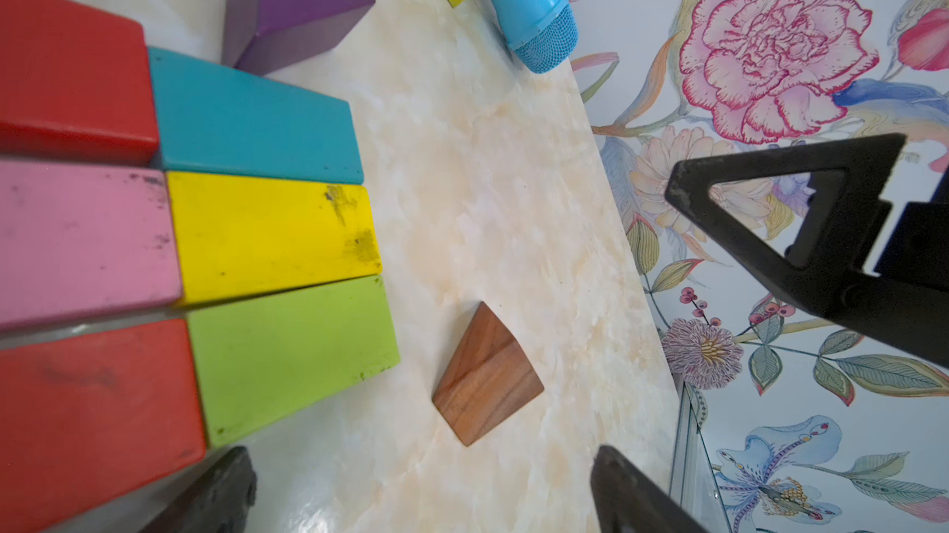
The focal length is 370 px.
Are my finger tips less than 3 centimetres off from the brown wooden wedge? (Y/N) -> N
